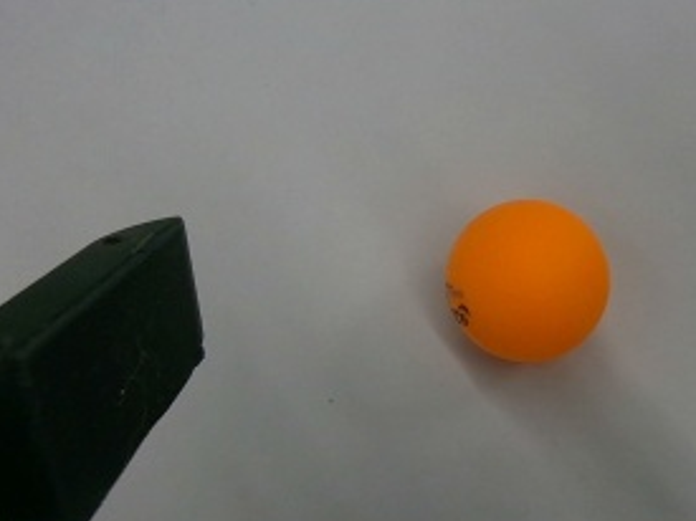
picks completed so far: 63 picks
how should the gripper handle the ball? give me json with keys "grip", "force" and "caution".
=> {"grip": "close on opposite sides around the middle", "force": "light", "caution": "it can roll away if nudged"}
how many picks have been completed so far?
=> 63 picks
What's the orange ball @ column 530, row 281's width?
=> Around 38 millimeters across.
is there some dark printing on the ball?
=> yes, there's a bit of dark printing on its left side.
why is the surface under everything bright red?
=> it isn't red, the surface is a plain pale grey or whitish colour.
